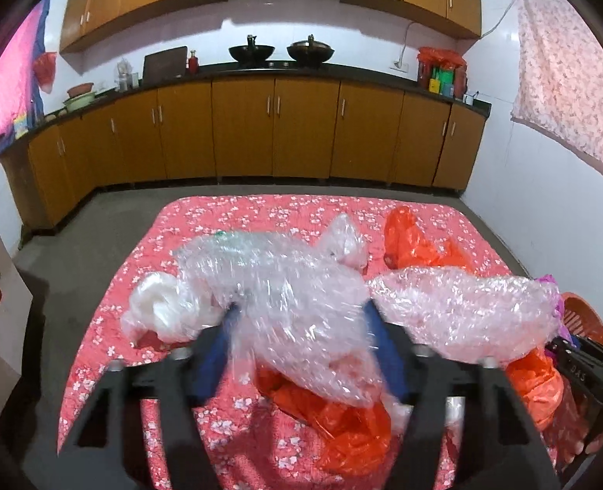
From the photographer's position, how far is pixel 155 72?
1.31 metres

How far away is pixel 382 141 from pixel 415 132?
0.817ft

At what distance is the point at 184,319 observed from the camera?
157 millimetres

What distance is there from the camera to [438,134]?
1.34m

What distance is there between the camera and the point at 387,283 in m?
0.18

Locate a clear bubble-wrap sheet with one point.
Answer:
[288,294]

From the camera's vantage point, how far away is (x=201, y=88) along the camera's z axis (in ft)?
3.65

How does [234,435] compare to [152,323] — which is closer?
[234,435]

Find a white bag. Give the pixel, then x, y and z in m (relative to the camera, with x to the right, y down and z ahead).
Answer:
(159, 302), at (-0.108, 0.044, 0.156)

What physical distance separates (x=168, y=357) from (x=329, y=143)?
4.972ft

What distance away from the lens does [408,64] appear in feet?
4.77

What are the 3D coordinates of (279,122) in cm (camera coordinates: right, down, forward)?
(-13.3, -73.5, 130.1)

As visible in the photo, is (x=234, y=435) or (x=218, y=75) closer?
(x=234, y=435)

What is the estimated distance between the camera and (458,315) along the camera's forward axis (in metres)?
0.12

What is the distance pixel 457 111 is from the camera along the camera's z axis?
1211 millimetres

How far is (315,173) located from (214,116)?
29.76 inches

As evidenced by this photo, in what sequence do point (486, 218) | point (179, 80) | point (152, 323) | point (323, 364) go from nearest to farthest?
point (323, 364) < point (152, 323) < point (179, 80) < point (486, 218)

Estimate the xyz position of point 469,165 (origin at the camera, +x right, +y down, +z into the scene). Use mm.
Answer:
(1328, -627, 1472)

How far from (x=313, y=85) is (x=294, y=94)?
0.12 meters
